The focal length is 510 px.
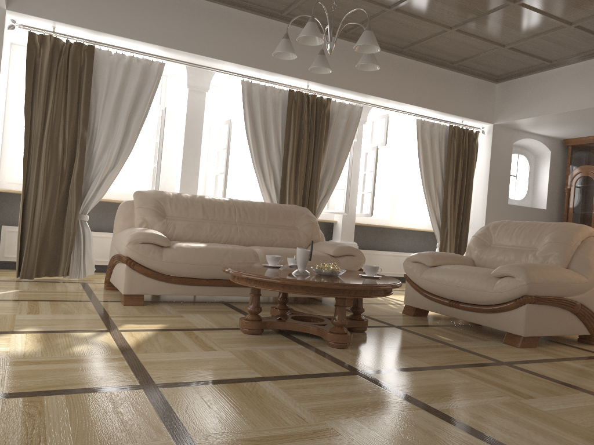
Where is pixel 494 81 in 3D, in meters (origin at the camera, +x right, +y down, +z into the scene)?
(2.65, -1.90, 6.91)

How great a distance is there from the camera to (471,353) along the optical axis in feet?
10.3

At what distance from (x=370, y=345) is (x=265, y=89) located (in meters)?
3.47

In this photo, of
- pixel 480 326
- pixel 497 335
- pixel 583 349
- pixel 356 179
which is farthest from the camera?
pixel 356 179

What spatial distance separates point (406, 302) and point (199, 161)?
108 inches

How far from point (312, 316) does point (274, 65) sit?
3077 mm

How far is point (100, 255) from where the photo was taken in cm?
550

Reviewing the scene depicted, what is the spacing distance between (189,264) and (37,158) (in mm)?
1873

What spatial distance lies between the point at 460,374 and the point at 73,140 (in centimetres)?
393

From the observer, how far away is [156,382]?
210cm

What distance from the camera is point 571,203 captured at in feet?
24.4

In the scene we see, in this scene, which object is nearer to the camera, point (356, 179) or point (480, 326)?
point (480, 326)

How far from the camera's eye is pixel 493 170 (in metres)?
7.04

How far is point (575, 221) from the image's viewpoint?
24.2 ft

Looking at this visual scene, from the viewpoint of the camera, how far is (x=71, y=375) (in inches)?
82.3

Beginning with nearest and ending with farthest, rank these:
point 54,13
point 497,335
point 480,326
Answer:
point 497,335, point 480,326, point 54,13

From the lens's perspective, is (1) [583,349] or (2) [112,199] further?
(2) [112,199]

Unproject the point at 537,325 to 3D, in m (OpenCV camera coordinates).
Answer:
(1.62, 0.70, 3.47)

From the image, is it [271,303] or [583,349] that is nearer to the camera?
[583,349]

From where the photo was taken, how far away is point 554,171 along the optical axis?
7611mm

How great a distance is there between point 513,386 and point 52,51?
4528 mm

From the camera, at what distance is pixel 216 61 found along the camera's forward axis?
5290 millimetres

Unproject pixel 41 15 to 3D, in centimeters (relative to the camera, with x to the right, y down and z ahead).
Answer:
(-222, -180, 448)
